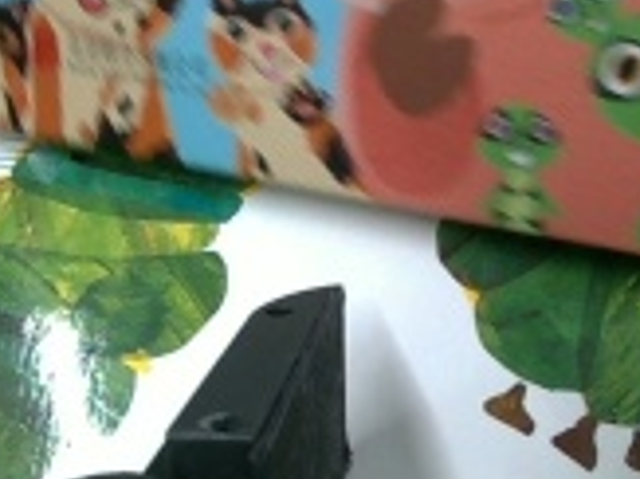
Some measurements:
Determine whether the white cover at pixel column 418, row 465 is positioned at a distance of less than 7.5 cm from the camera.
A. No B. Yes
A

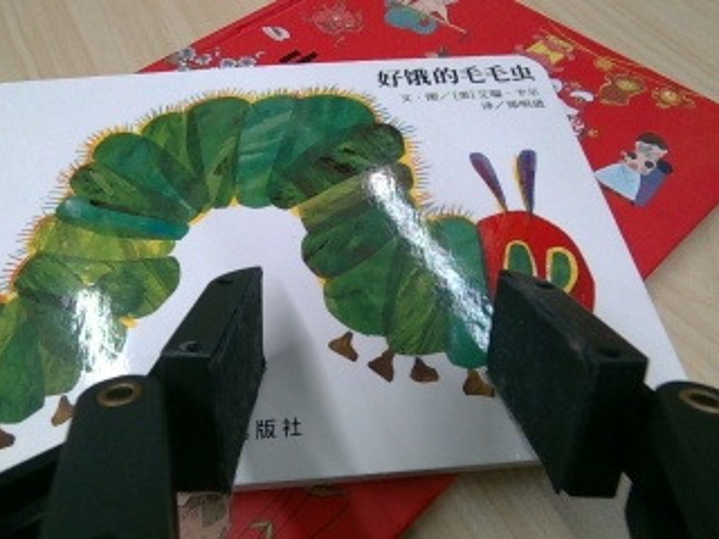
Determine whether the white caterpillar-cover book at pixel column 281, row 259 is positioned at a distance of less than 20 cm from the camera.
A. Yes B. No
A

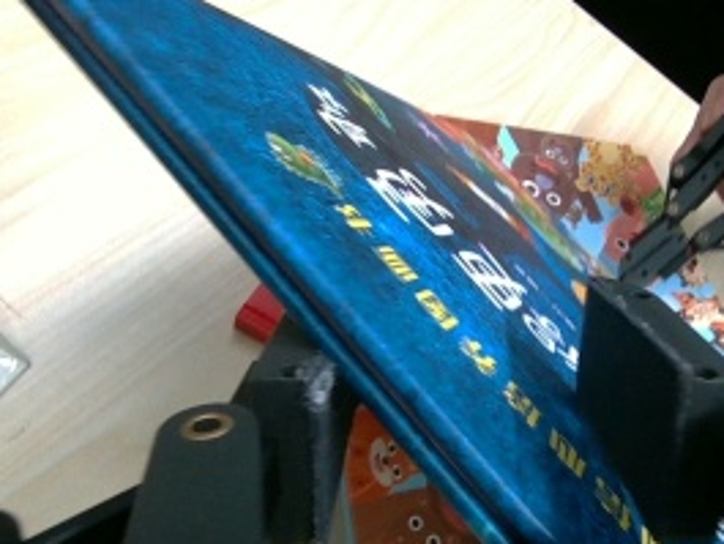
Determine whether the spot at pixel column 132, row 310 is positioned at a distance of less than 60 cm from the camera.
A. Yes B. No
A

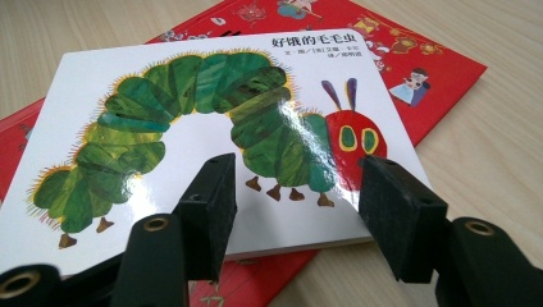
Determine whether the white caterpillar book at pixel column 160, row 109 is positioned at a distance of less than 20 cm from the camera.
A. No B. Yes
B

